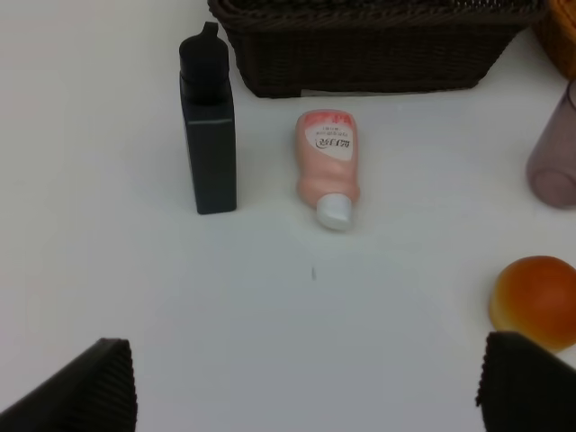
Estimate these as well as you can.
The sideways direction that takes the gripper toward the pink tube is right.
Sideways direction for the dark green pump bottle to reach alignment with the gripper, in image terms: right.
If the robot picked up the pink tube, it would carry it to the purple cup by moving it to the right in the frame.
